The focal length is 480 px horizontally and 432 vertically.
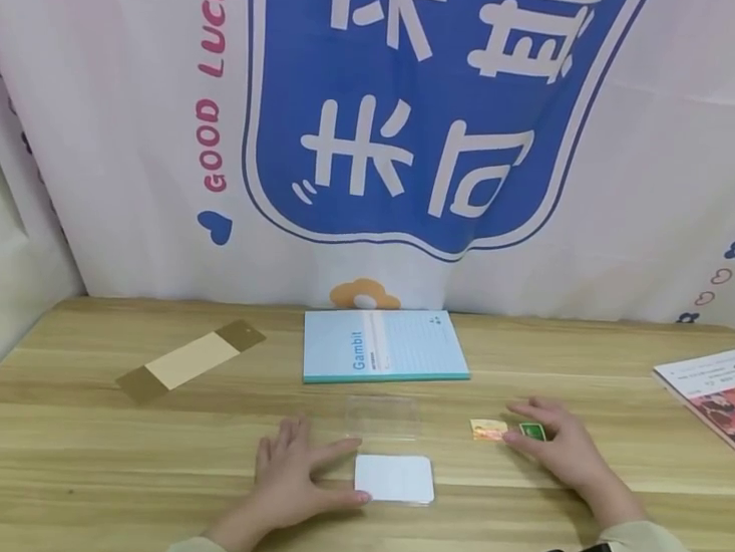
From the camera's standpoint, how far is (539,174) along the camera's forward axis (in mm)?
592

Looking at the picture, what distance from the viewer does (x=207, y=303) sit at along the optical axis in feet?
2.28

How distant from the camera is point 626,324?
0.72 meters

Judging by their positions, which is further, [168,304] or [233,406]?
[168,304]

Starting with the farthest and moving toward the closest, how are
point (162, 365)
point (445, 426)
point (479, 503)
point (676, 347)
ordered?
point (676, 347) → point (162, 365) → point (445, 426) → point (479, 503)

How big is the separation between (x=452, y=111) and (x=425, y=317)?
1.037 ft

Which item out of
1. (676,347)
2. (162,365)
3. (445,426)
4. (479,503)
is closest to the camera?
(479,503)

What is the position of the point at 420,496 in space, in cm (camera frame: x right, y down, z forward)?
(5.1, 23.6, 45.2)

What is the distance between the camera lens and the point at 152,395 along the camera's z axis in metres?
0.55

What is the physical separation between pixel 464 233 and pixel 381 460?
32.9 centimetres

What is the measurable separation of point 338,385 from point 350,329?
0.358 feet

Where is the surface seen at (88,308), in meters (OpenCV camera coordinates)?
(-0.385, 0.050, 0.664)

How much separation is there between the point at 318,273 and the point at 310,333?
0.09 m

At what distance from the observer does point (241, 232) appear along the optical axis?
63.0 cm

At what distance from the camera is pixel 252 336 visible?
25.12 inches

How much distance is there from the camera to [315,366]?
59.4cm

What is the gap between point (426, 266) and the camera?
0.66 m

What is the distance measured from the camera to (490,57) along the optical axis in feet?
1.50

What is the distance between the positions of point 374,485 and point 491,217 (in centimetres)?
38.2

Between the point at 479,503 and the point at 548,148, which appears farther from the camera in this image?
the point at 548,148

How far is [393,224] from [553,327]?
0.29 m

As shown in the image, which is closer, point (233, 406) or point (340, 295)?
point (233, 406)

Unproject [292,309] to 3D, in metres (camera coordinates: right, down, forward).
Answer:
(-0.107, 0.054, 0.688)
